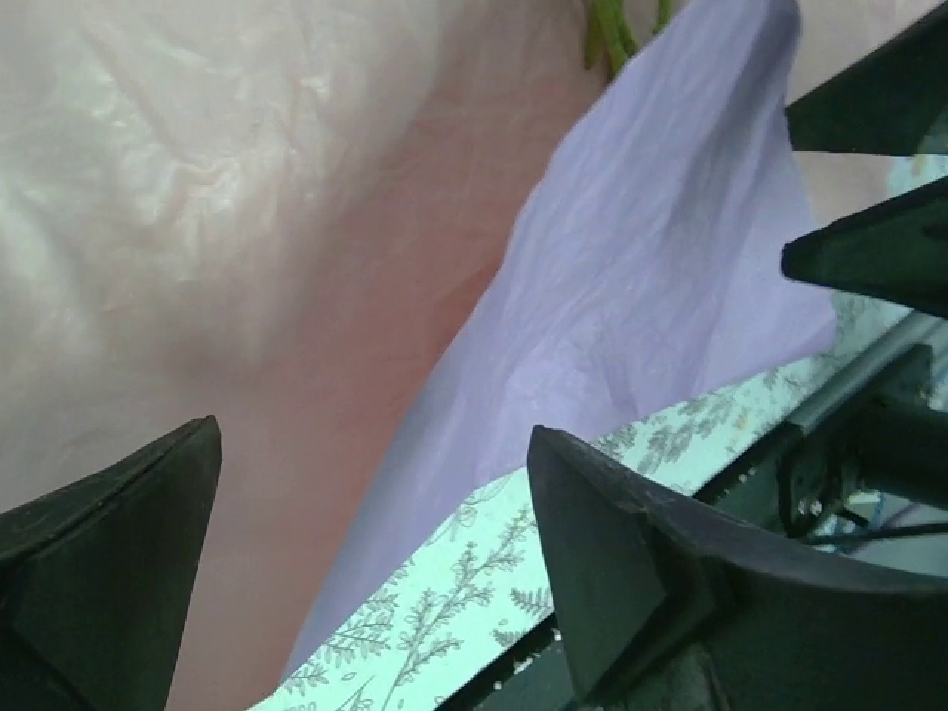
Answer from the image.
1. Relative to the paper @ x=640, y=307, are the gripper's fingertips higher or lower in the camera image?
lower
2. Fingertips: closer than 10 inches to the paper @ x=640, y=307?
yes
